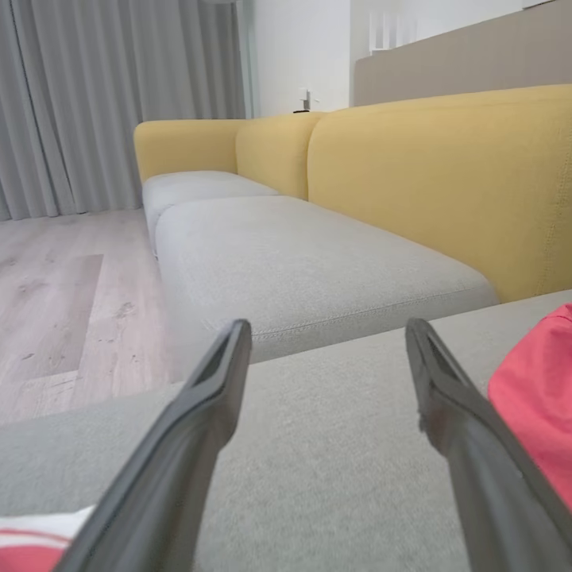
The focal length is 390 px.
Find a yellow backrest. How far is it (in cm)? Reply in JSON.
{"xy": [505, 175], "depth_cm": 73.8}
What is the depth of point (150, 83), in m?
3.01
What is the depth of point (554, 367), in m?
0.27
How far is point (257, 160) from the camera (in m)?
2.15
